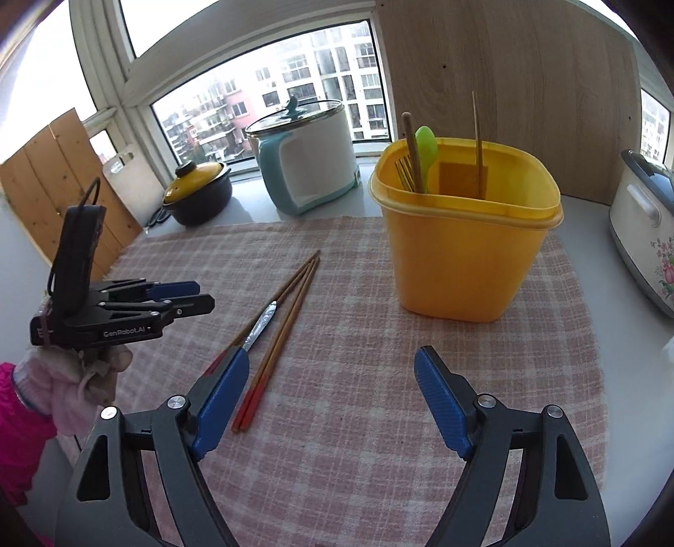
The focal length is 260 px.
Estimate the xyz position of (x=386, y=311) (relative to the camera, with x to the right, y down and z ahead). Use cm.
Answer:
(5.6, 3.2, 26.0)

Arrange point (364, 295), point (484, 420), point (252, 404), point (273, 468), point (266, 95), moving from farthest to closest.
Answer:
1. point (266, 95)
2. point (364, 295)
3. point (252, 404)
4. point (273, 468)
5. point (484, 420)

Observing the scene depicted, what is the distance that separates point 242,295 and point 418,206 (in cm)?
25.1

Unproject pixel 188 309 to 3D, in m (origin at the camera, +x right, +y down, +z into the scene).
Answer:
(-0.125, 0.026, 0.200)

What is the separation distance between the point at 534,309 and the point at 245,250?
0.393 m

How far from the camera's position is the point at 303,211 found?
1.309 ft

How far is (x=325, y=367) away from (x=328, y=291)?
0.091 metres

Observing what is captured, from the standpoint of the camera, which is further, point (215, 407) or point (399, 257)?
point (399, 257)

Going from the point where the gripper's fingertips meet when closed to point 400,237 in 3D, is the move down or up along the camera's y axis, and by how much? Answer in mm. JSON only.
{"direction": "up", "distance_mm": 67}

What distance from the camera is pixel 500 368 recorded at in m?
0.189

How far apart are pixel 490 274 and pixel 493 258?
0.060 ft

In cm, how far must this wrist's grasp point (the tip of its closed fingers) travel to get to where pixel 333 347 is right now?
12.0

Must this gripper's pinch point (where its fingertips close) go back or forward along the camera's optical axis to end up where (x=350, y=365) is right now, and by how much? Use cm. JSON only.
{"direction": "forward", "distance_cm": 10.1}

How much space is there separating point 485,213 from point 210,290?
0.341m

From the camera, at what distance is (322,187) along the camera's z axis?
0.388 metres

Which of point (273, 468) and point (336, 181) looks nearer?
point (273, 468)

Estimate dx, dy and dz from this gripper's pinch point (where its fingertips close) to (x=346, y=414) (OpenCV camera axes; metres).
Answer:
(0.011, 0.078, 0.071)

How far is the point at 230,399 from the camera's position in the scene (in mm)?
86

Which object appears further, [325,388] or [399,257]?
[325,388]

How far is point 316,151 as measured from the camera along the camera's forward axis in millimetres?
346

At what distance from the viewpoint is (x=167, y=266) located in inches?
16.12

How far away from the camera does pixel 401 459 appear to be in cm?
16.3

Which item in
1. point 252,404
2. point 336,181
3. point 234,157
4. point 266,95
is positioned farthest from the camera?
point 234,157

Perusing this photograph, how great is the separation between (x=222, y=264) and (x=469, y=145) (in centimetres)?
35.8

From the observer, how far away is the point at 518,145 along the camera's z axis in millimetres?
308

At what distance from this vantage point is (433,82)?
29.4 centimetres

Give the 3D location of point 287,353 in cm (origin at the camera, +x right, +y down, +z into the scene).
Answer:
(-4.5, 7.4, 25.2)
